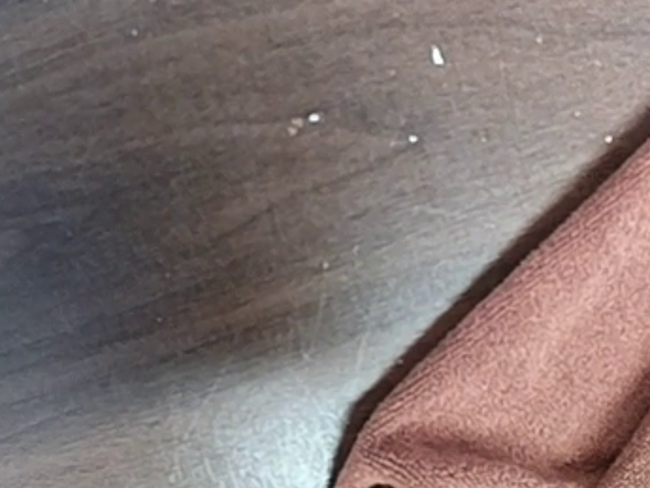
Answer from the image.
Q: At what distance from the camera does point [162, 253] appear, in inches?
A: Around 5.9 inches.
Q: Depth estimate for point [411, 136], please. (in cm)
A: It's 15.2 centimetres away.
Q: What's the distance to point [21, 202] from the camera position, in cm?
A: Point [21, 202] sits about 14.5 centimetres away.
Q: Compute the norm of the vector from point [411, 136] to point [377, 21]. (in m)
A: 0.029 metres or so.
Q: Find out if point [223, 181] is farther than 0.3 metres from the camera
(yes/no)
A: No.
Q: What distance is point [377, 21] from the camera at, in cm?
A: 14.8 centimetres, roughly.
